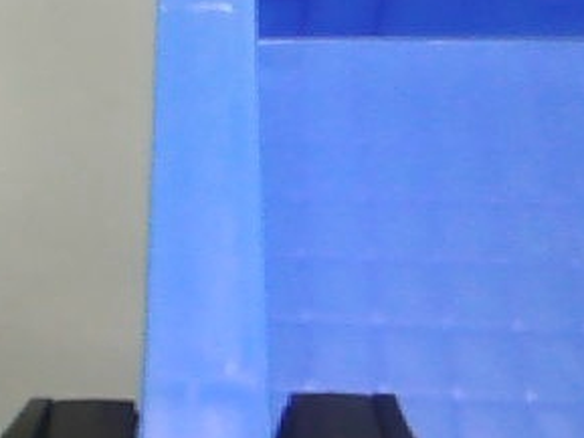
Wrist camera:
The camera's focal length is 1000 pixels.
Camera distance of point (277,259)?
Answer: Looks like 32.2 centimeters.
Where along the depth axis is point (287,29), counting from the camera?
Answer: Close to 34.8 centimeters.
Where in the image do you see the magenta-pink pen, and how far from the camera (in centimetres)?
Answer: No magenta-pink pen in view, so I can't say.
